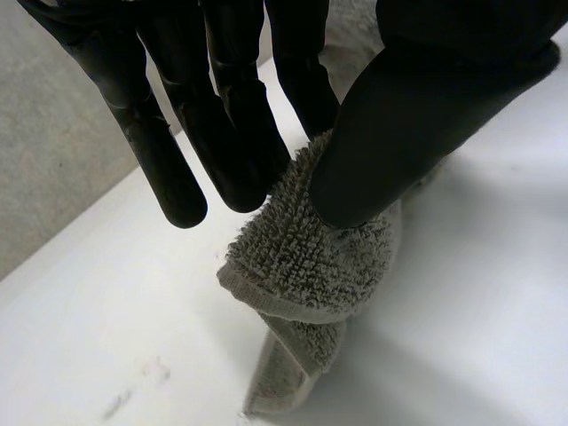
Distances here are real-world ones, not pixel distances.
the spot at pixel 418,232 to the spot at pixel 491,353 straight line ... 10 centimeters
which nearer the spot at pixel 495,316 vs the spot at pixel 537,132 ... the spot at pixel 495,316
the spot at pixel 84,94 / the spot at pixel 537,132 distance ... 76 centimeters
